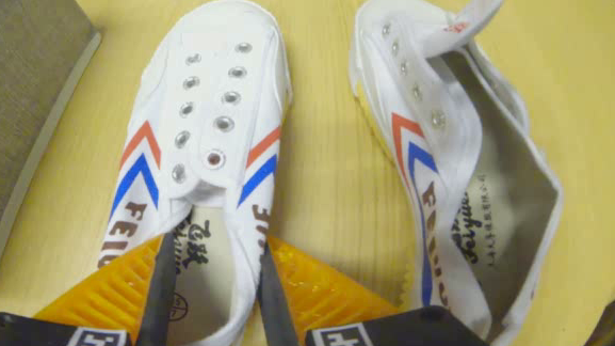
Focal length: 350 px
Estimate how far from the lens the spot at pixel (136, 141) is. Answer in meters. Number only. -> 0.166
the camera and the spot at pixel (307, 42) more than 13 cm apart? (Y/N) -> Y
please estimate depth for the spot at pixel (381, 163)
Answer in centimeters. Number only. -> 20.3
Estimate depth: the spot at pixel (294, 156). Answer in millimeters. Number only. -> 206
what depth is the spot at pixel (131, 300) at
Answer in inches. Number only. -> 3.7
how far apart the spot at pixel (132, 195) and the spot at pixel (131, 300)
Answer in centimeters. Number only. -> 7.4
